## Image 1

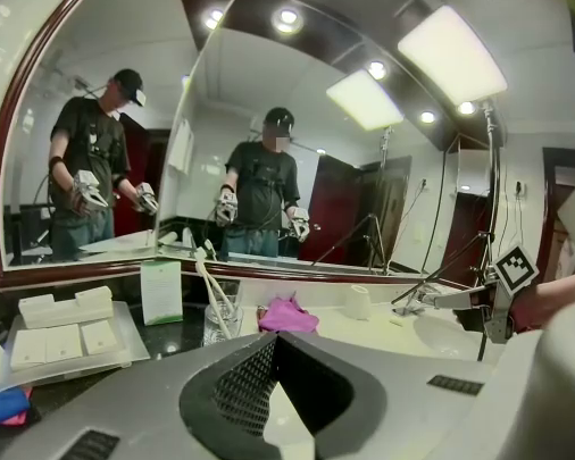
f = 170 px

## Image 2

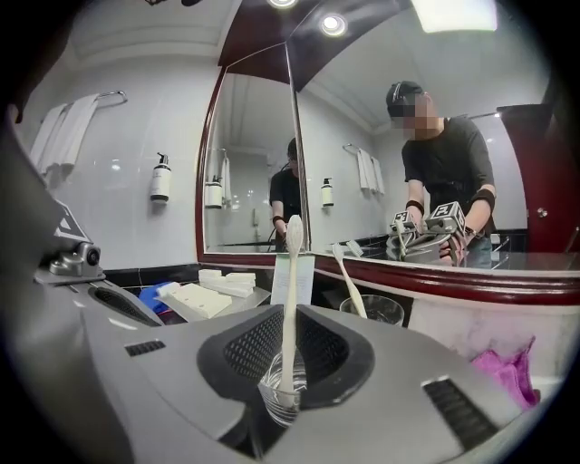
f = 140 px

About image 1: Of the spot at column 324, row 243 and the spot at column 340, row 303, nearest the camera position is the spot at column 340, row 303.
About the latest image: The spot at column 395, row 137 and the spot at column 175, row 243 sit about 2.07 m from each other.
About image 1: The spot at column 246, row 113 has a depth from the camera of 1.69 m.
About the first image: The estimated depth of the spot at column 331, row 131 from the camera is 1.79 m.
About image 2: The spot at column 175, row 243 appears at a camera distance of 0.39 m.
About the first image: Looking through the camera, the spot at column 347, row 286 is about 0.60 m away.
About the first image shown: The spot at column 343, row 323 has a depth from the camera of 0.50 m.
